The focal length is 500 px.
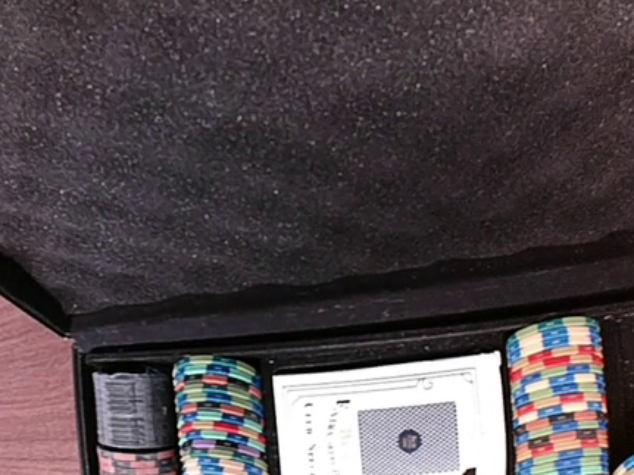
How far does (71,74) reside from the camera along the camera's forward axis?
0.364 ft

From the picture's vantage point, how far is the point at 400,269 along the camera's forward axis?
19.0 centimetres

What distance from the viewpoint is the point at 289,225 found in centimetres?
17.1

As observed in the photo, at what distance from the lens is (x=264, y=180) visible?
5.89 inches

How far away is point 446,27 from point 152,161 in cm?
8.9

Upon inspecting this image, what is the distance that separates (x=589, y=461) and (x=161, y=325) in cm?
18.3

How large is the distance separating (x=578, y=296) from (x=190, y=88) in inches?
6.15

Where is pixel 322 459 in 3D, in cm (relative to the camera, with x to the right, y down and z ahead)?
(0.3, 9.0, 19.0)

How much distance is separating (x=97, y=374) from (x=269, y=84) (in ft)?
0.52

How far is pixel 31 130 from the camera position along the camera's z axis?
12.5cm

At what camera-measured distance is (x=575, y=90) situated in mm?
122

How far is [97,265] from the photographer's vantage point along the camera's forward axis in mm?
188

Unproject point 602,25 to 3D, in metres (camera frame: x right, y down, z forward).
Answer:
(0.072, -0.053, 0.104)

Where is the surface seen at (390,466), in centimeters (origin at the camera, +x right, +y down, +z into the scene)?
(3.0, 9.1, 18.3)

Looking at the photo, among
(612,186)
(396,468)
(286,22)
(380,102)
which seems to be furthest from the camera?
(396,468)

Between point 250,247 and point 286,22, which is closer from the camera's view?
point 286,22

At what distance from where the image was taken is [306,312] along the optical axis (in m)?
0.19

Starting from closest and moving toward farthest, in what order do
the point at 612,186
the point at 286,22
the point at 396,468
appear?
the point at 286,22, the point at 612,186, the point at 396,468

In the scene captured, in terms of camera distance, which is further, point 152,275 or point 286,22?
point 152,275

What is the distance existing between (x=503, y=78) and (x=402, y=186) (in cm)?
4.9

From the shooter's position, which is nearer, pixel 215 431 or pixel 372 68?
pixel 372 68

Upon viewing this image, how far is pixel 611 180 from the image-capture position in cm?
15.6

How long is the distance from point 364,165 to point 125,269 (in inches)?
4.20
